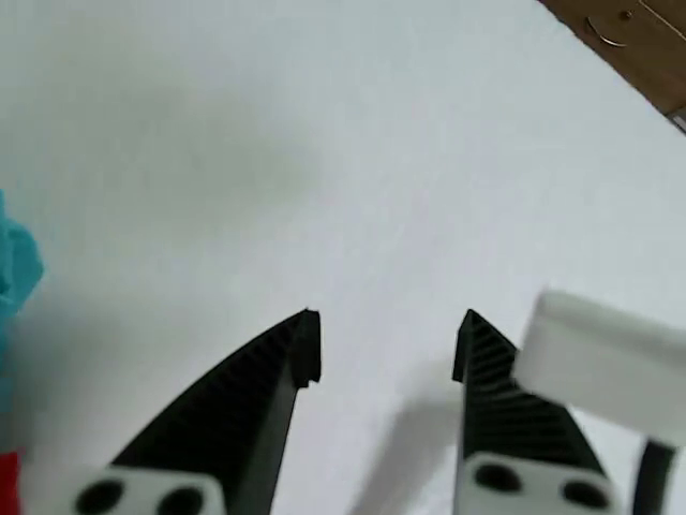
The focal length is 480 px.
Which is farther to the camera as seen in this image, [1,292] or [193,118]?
[193,118]

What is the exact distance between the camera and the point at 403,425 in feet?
0.656

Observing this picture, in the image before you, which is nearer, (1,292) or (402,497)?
(1,292)

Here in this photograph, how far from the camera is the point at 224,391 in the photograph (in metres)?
0.099

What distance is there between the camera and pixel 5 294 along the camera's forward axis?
14.6cm

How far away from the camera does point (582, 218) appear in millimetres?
235

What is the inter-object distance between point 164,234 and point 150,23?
89mm

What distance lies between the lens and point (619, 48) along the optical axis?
3.353ft

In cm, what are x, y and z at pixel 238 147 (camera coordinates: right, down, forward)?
(-4.4, -4.6, 20.2)

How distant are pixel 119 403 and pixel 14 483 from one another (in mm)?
50

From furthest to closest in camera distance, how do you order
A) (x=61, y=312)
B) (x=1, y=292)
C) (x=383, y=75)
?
(x=383, y=75)
(x=61, y=312)
(x=1, y=292)

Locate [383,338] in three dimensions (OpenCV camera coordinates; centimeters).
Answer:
(1.7, 3.4, 20.4)

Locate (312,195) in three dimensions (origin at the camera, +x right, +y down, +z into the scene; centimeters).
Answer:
(-1.3, -2.6, 20.6)

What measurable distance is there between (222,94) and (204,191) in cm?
4.2

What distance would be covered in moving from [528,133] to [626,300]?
3.66 inches

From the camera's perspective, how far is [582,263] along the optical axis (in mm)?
231

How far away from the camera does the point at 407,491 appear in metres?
0.196

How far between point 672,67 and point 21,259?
1.187m

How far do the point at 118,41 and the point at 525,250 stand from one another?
197 millimetres

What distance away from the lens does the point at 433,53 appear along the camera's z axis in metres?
0.229

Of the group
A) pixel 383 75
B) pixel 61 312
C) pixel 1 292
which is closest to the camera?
pixel 1 292

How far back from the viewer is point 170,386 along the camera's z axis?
183 millimetres

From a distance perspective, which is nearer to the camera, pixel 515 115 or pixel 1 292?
pixel 1 292
